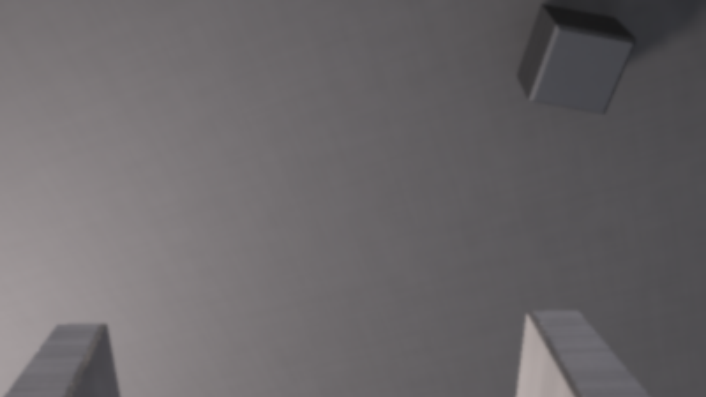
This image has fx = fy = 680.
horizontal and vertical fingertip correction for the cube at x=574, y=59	right: 3.8 in, up: 0.9 in
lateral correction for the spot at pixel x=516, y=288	right: 4.2 in
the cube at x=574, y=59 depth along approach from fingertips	6.3 in
